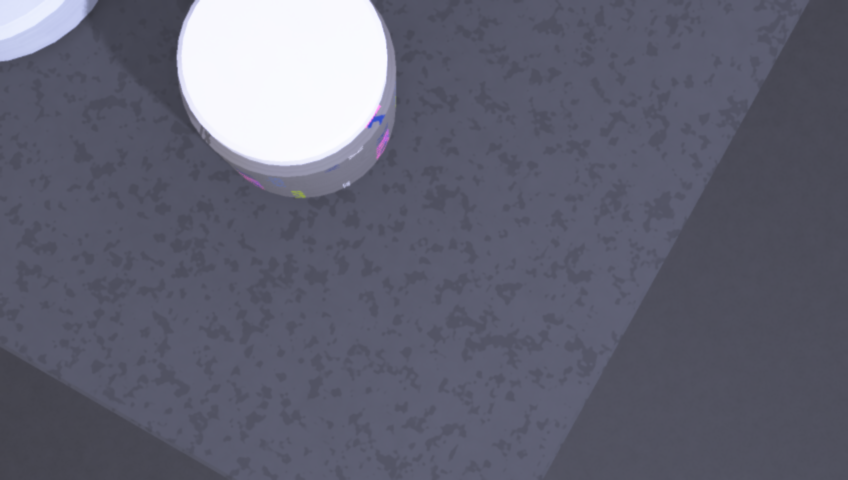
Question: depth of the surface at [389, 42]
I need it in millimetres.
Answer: 410

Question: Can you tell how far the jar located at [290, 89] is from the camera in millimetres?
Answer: 389

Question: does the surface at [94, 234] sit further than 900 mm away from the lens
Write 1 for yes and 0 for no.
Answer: 0

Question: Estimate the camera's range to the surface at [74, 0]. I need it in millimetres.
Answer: 461

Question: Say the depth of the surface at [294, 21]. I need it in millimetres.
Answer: 391

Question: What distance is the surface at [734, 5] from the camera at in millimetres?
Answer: 493

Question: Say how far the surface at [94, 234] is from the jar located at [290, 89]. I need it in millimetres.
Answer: 139

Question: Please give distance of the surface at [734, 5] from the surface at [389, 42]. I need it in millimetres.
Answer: 174

